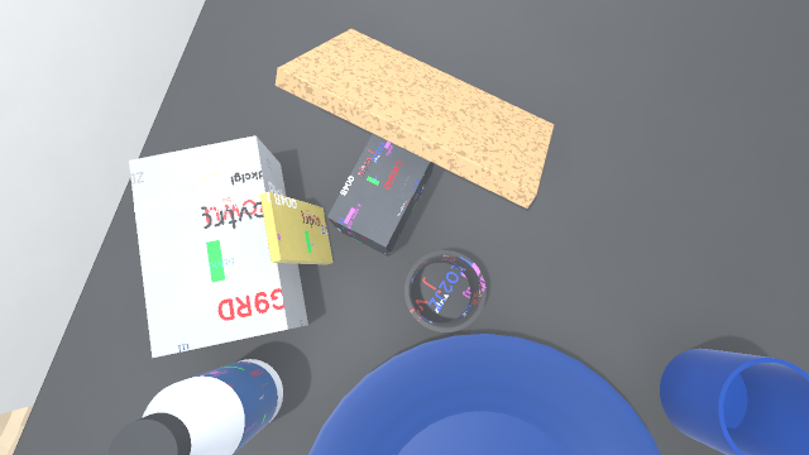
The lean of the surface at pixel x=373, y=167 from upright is 90°.
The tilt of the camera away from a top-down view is 9°.
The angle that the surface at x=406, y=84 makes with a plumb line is 48°.
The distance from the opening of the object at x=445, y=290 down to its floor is 38 millimetres.
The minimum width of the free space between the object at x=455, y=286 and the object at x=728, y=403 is 144 millimetres.
